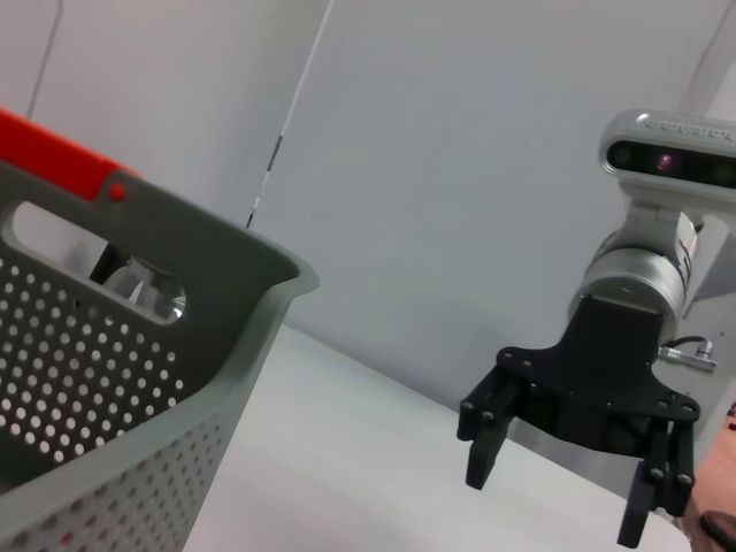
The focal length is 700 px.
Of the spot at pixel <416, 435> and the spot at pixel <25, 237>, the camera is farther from the spot at pixel <416, 435>.
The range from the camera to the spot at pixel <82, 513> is 190 mm.
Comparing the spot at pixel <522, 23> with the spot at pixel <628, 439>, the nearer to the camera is the spot at pixel <628, 439>.
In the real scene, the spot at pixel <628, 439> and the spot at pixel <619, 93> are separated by 472 mm, point to point.
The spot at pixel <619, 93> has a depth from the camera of 755 mm.
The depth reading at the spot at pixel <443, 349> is 824 mm.
